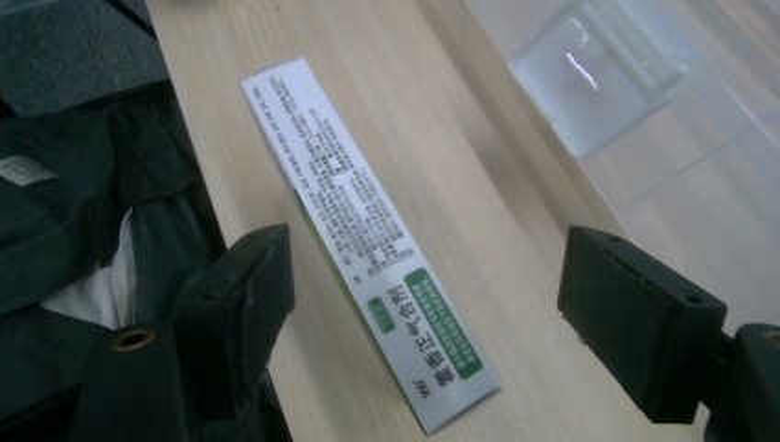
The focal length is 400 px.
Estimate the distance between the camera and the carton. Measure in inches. 5 inches
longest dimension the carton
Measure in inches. 5 inches
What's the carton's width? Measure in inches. 1 inch
